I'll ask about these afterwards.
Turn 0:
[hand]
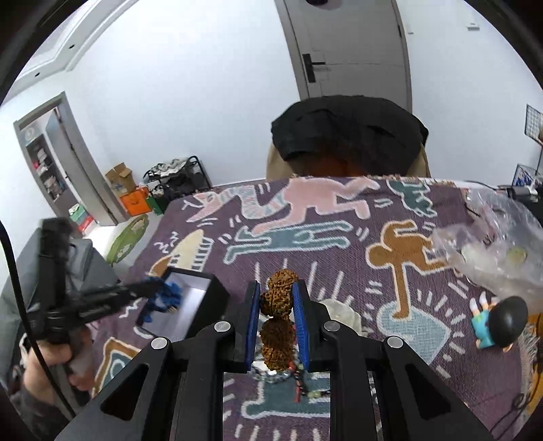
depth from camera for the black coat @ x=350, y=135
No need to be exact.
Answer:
54 cm
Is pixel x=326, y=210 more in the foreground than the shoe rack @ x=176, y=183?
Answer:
yes
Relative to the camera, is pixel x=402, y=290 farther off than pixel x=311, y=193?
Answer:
no
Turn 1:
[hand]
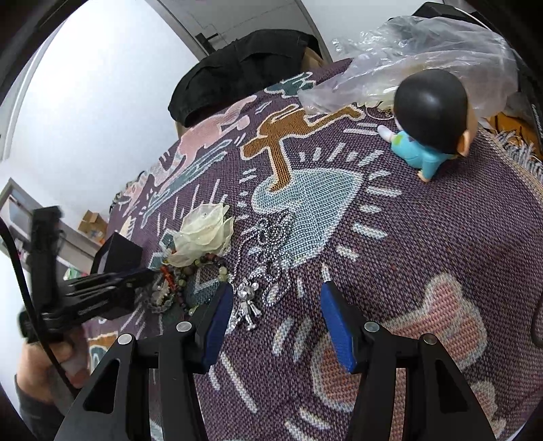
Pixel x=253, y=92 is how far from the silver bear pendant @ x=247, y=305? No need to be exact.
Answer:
56 cm
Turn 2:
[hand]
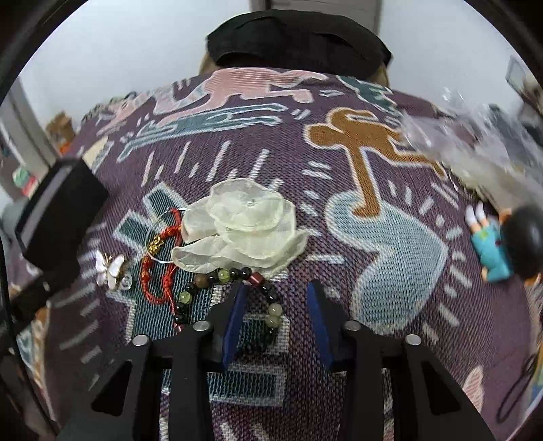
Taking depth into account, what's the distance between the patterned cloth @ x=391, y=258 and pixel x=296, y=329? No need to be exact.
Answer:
8 cm
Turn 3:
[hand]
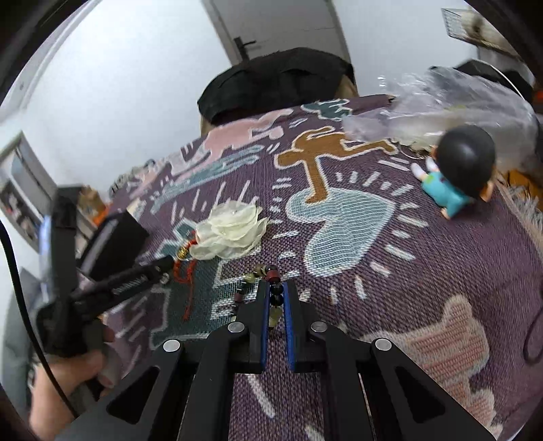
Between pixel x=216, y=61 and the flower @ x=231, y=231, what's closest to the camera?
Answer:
the flower @ x=231, y=231
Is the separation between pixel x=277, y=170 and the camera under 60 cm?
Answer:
yes
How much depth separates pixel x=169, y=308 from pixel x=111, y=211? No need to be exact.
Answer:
27 cm
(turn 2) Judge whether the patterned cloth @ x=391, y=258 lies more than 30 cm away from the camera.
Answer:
no
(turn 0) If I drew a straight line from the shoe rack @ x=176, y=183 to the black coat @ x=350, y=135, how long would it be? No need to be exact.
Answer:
175 cm
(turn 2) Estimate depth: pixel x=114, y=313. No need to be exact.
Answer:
12 cm
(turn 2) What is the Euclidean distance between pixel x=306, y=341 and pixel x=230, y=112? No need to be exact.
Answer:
27 cm
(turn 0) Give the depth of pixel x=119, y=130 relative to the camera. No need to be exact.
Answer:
160 cm
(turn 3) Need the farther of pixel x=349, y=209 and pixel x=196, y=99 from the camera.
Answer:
pixel x=196, y=99
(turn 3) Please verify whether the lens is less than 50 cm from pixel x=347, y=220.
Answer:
yes
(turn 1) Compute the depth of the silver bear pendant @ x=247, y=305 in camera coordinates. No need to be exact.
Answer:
15 cm
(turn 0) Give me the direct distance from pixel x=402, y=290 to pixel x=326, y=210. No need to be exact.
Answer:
22 cm
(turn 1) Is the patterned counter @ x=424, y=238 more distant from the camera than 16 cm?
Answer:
no
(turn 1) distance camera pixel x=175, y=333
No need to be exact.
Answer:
7 cm
